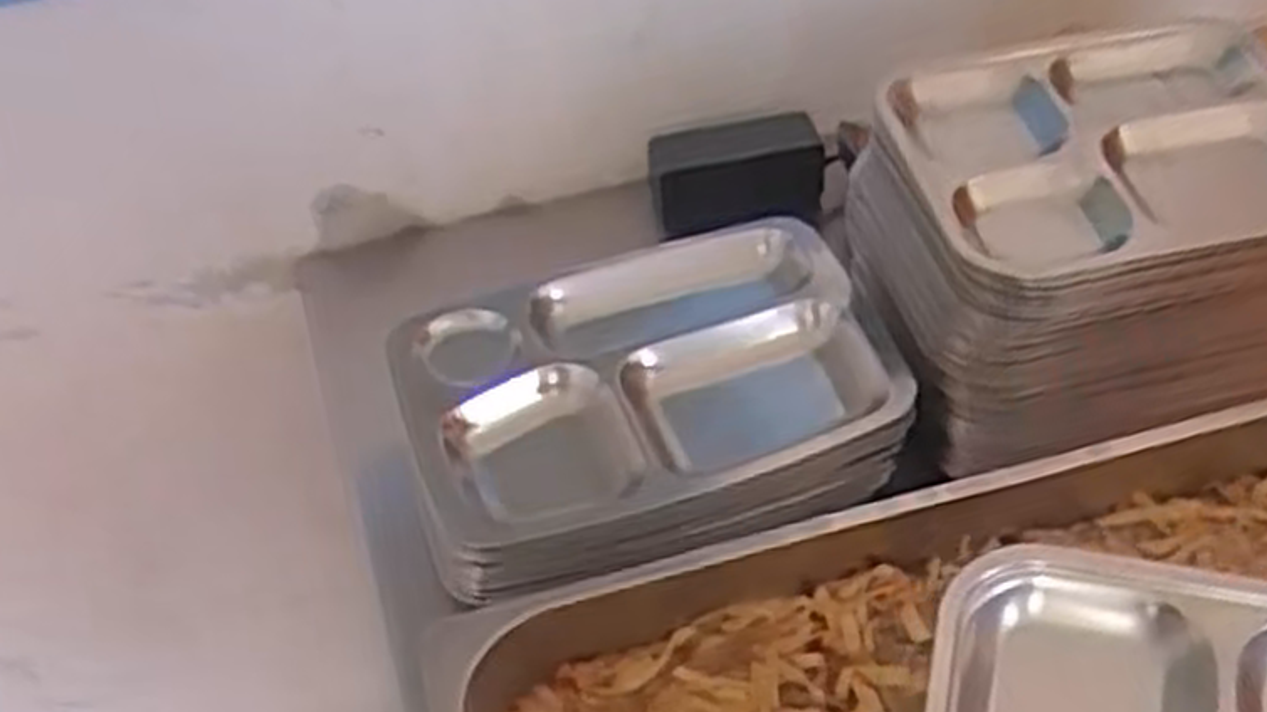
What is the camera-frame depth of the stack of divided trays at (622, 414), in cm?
80.9
